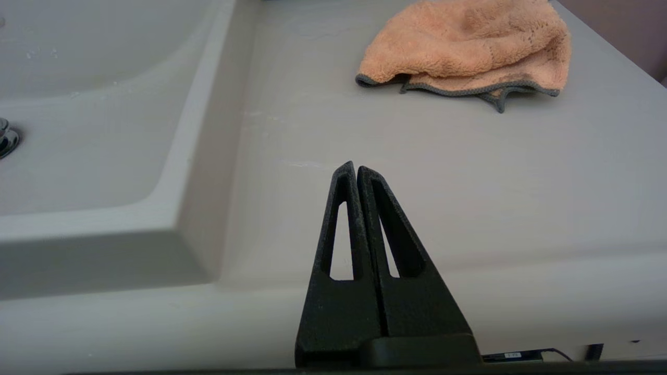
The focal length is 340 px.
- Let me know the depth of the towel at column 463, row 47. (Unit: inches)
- Maybe 11.1 in.
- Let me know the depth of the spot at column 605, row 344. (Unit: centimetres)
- Its depth is about 19.6 cm.
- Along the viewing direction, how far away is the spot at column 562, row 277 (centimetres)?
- Approximately 18.9 cm.
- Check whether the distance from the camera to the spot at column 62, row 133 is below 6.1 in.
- no
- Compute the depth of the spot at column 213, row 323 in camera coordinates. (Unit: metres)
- Looks like 0.185 m.
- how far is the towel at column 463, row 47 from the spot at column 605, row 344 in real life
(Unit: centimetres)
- About 23.4 cm apart.
